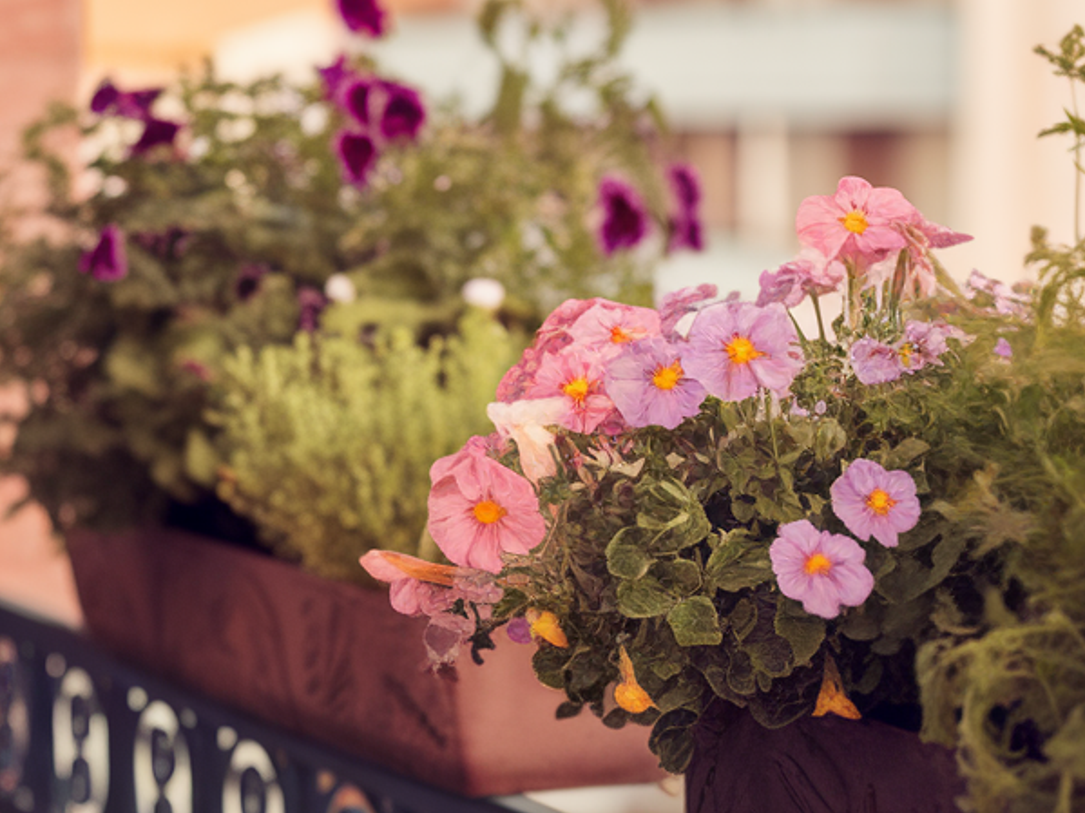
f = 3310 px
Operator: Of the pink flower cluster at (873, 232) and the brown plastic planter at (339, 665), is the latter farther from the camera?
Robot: yes
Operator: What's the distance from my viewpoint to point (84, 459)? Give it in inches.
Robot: Maybe 97.1 inches.
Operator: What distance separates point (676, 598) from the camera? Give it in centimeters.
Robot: Roughly 159.9 centimeters.
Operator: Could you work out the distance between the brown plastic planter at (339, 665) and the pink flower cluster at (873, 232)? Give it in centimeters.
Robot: approx 57.9 centimeters
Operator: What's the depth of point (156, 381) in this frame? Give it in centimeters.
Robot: The camera is 239.3 centimeters from point (156, 381).
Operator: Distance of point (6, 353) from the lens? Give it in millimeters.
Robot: Point (6, 353) sits about 2491 millimeters away.
